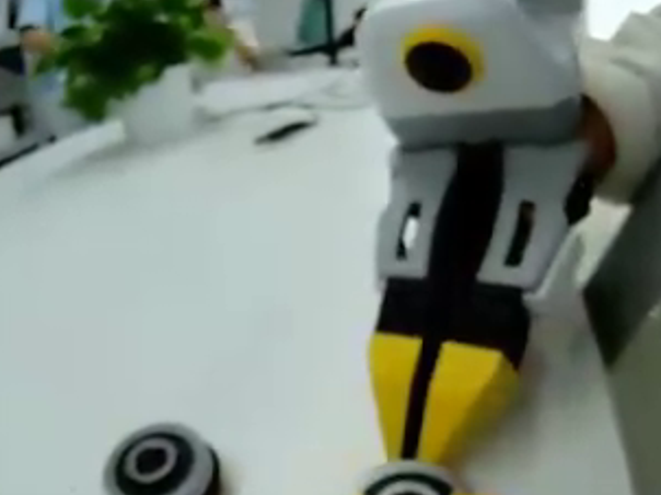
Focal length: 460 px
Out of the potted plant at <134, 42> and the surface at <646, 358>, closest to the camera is the surface at <646, 358>.
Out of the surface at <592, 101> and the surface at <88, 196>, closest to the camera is the surface at <592, 101>.
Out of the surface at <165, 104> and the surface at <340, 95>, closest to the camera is the surface at <165, 104>.
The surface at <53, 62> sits 63.2 centimetres from the camera.
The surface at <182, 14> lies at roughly 67.6 centimetres from the camera.
